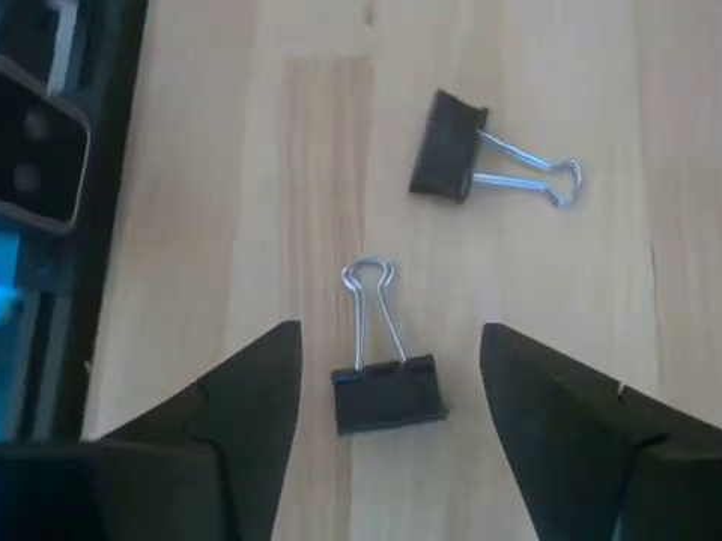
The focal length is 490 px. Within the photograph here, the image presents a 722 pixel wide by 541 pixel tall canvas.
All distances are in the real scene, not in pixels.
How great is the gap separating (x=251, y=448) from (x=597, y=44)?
0.593ft

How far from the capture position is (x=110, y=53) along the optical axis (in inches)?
7.72

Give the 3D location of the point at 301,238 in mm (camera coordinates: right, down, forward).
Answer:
(-21, -12, 174)

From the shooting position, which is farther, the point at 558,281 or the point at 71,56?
the point at 71,56

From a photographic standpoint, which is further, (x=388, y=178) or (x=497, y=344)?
(x=388, y=178)

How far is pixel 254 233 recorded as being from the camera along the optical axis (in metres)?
0.18

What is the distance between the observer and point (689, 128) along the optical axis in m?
0.17

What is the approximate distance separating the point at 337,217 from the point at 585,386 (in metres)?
0.11

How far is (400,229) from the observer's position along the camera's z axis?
17.0 cm

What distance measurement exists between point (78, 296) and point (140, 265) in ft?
0.08

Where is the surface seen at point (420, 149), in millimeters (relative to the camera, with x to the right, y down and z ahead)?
(20, -40, 162)

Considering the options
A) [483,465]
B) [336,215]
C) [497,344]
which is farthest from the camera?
[336,215]

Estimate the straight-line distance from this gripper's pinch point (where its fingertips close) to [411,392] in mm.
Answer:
45

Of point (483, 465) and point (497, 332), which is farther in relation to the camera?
point (483, 465)

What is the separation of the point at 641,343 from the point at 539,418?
0.09 metres

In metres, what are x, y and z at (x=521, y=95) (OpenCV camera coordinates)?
(0.057, -0.063, 0.174)

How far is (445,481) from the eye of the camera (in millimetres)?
151

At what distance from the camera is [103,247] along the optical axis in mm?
183

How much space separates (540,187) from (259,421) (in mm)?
130

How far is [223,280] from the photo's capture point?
0.17 metres

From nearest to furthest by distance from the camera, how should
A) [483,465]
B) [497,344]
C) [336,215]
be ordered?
[497,344] < [483,465] < [336,215]

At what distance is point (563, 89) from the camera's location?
6.80 inches

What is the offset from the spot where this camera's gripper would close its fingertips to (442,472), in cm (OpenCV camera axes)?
(1.7, 4.5, 4.2)

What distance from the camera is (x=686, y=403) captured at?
149 mm

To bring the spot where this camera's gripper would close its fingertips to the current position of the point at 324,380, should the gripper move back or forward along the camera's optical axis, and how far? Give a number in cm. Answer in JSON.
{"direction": "forward", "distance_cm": 5.3}

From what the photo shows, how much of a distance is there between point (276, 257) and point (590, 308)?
107 millimetres

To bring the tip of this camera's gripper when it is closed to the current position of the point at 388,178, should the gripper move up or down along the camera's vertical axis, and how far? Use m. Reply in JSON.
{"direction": "up", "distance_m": 0.051}
